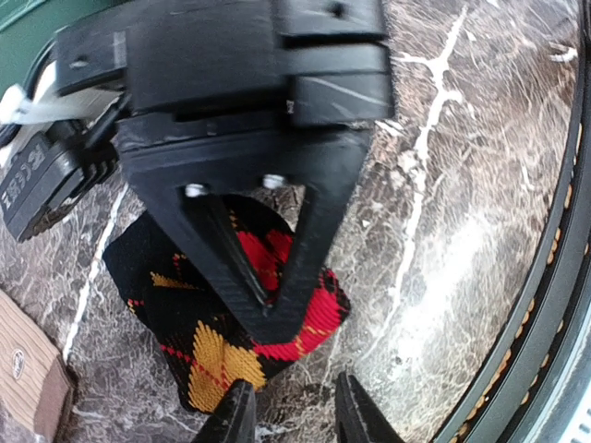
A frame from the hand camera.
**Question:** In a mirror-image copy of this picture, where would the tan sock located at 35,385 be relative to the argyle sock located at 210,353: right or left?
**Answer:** right

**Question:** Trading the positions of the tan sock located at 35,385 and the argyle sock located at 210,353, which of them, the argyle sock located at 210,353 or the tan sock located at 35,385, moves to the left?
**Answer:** the argyle sock

